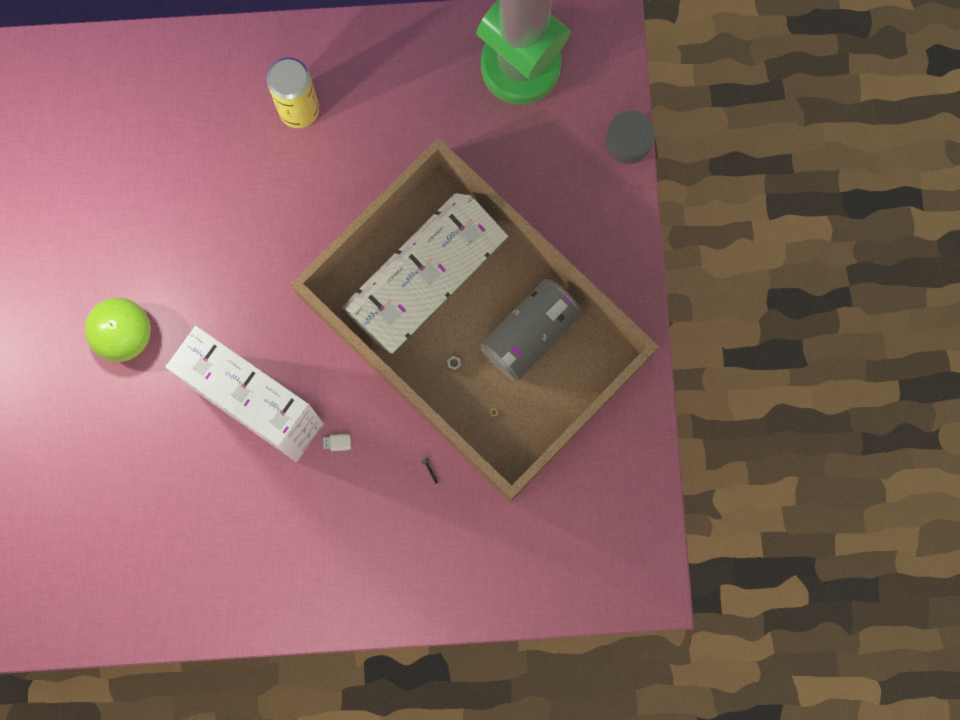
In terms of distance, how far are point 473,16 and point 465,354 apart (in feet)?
1.472

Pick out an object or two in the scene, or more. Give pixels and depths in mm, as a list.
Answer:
- box (424,271): 2111 mm
- can (293,92): 2095 mm

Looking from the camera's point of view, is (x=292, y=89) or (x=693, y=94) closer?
(x=292, y=89)

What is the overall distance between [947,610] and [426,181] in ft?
3.928

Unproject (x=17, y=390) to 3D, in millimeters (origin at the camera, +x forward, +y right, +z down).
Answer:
(2174, -585, 39)

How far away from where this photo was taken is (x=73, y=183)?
2214 mm

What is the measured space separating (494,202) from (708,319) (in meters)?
0.826

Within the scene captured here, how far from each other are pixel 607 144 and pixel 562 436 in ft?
1.290

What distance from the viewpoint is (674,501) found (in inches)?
84.84

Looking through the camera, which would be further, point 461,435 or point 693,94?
point 693,94

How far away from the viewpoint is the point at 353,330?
85.96 inches

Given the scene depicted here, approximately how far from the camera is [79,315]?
2.188 m

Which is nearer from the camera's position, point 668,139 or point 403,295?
point 403,295

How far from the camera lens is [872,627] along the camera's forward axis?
2.790 metres

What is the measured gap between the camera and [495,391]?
2172 mm

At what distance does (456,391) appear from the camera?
217.2 cm

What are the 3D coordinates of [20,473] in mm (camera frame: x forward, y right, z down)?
(2158, -577, 143)

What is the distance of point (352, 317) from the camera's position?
7.031 feet
